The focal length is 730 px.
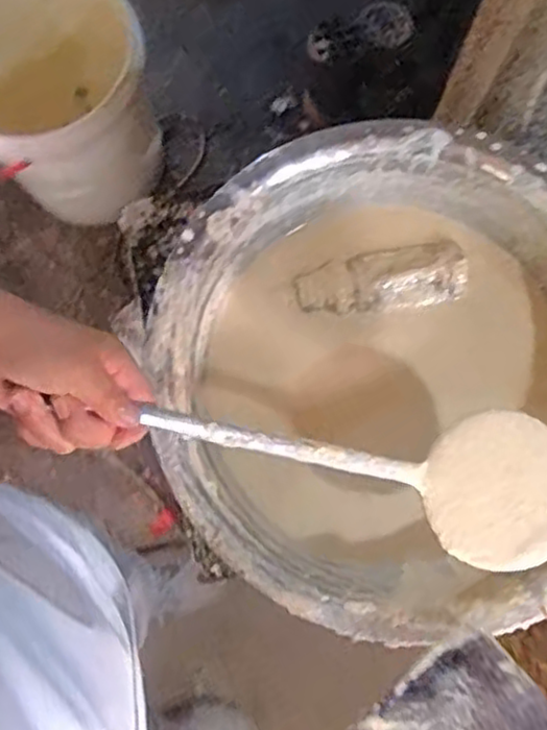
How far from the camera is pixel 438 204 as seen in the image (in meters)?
0.697

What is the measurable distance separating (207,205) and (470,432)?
28.8cm

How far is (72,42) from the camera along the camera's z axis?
1122mm

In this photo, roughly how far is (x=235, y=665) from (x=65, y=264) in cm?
70.9

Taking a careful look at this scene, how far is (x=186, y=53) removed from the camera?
129.2 centimetres

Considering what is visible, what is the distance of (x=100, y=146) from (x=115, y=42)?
0.750 feet

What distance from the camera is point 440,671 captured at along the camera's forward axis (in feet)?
1.706

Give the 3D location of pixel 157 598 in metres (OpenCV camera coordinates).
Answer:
(-0.175, 0.347, 1.128)

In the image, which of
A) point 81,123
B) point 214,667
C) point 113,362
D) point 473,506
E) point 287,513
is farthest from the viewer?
point 214,667

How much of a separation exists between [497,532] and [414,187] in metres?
0.325

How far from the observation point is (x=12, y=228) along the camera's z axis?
4.007 ft

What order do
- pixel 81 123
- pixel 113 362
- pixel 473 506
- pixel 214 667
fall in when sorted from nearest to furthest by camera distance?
1. pixel 113 362
2. pixel 473 506
3. pixel 81 123
4. pixel 214 667

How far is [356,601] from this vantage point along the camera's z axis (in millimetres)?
576

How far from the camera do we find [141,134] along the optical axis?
1127 millimetres

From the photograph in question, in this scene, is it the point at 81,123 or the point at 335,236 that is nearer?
the point at 335,236

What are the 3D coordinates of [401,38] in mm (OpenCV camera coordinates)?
(220, -564, 1220)

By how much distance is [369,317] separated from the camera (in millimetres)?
697

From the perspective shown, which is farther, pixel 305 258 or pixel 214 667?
pixel 214 667

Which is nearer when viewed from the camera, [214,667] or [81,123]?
[81,123]

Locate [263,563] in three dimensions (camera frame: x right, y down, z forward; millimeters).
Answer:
(-8, 151, 574)

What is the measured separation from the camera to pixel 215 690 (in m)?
1.131

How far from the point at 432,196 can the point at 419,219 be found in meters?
0.027

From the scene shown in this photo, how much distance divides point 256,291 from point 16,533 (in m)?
0.353
